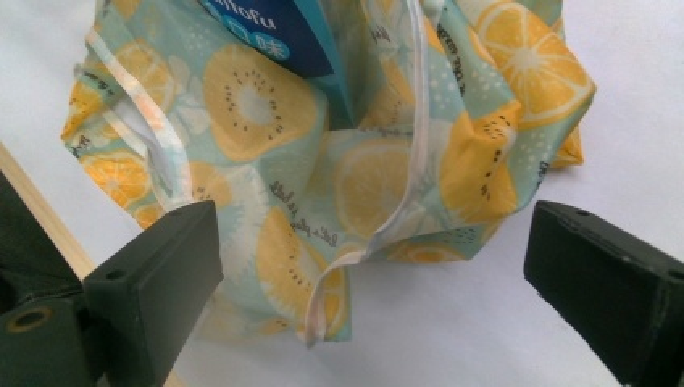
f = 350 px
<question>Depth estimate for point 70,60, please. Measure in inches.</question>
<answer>10.5 inches</answer>
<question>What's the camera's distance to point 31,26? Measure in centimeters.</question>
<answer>28.0 centimeters</answer>
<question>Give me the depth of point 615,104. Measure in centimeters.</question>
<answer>21.1 centimeters</answer>
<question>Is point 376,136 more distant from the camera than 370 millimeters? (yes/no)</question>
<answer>no</answer>
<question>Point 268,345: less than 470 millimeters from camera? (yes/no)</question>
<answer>yes</answer>
